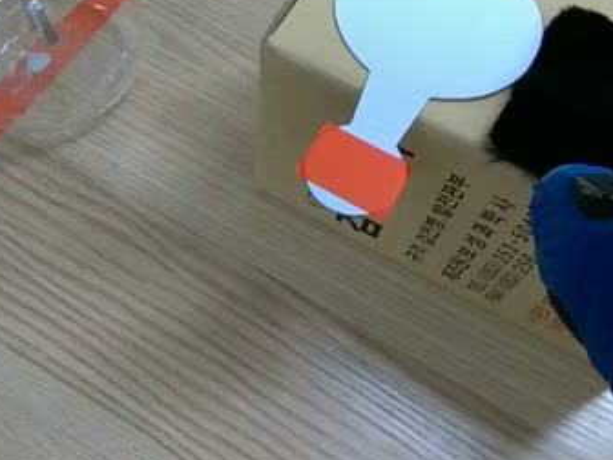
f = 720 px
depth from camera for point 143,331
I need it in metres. 0.296 metres.
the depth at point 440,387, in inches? 11.8 inches.
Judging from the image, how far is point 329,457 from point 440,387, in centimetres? 5.4 centimetres.
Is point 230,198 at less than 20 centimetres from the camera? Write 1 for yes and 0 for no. 0
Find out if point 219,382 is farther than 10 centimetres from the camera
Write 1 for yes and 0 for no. 1
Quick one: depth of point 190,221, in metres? 0.317 metres.
